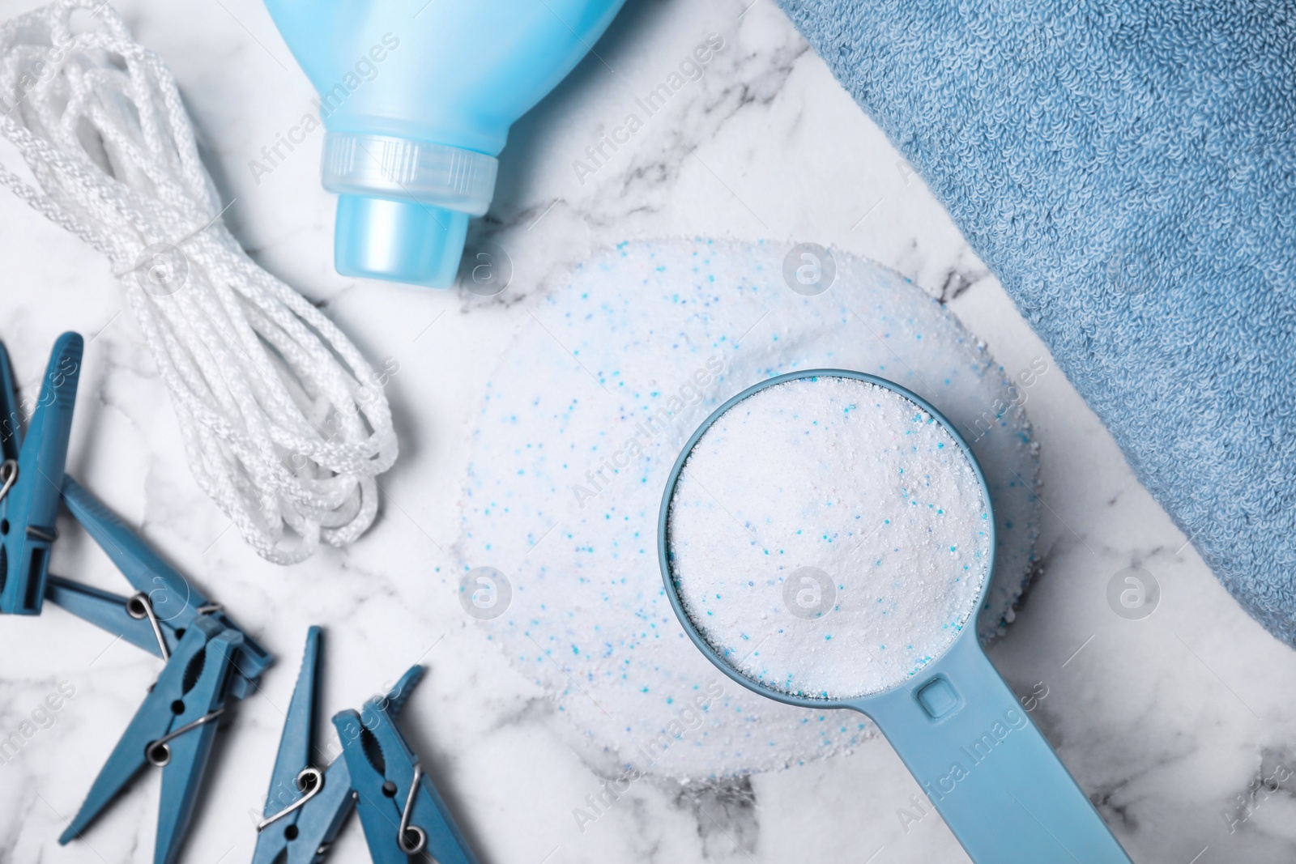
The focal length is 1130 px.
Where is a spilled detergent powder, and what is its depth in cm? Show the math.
Location: (625, 447)
Endpoints: (522, 670), (884, 271)
Apparent size = √((884 − 522)² + (670 − 271)²) = 539 px
Actual size ≈ 14.0 cm
Depth = focal length × actual size ÷ apparent size = 1130 × 14.0 ÷ 539 = 29.4 cm
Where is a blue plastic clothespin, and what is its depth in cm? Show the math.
Location: (152, 595)
Endpoints: (64, 499), (256, 683)
Apparent size = √((256 − 64)² + (683 − 499)²) = 266 px
Actual size ≈ 7.1 cm
Depth = focal length × actual size ÷ apparent size = 1130 × 7.1 ÷ 266 = 30.2 cm
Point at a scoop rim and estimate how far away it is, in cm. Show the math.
Location: (665, 531)
Endpoints: (697, 645), (940, 412)
Apparent size = √((940 − 697)² + (645 − 412)²) = 337 px
Actual size ≈ 7.7 cm
Depth = focal length × actual size ÷ apparent size = 1130 × 7.7 ÷ 337 = 25.8 cm
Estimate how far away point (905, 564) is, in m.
0.250
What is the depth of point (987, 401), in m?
0.293
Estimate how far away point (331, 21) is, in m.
0.262
